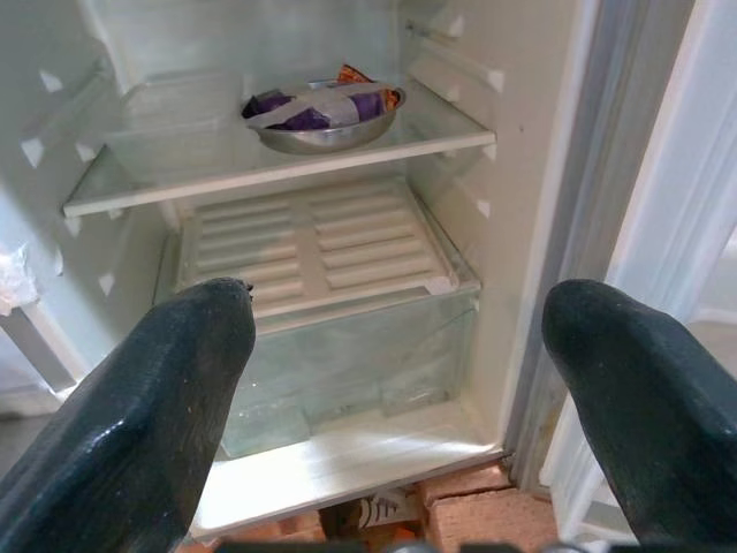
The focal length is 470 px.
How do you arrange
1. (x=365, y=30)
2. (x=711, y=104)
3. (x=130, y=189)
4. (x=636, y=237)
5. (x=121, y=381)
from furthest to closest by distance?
(x=365, y=30) > (x=130, y=189) > (x=636, y=237) > (x=711, y=104) > (x=121, y=381)

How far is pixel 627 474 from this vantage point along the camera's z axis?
0.077 metres

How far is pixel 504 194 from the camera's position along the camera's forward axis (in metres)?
0.442

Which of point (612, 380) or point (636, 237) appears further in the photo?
point (636, 237)

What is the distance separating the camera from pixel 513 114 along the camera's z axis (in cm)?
40.0

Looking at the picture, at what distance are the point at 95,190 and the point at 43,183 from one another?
0.154 feet

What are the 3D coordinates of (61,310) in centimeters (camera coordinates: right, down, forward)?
(-23.6, 2.6, 35.8)

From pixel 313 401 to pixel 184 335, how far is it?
0.568m

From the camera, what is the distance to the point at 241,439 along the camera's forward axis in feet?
2.046

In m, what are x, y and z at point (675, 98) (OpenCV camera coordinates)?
(0.166, -0.097, 0.257)

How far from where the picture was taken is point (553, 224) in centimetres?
37.6

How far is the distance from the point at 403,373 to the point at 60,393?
38.6cm

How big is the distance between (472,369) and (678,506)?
58.1 cm

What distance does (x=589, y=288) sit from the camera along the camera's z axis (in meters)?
0.092

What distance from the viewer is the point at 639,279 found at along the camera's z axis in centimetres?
31.0

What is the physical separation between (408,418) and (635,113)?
49.3 centimetres

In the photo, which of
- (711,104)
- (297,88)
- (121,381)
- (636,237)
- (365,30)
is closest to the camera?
(121,381)

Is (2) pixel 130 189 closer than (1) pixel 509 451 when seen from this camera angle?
Yes

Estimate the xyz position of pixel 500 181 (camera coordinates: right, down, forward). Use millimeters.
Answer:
(122, -90, 446)

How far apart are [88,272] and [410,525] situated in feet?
2.088

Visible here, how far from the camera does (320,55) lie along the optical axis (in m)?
0.601

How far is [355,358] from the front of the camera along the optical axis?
22.88 inches

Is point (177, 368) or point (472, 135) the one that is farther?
point (472, 135)
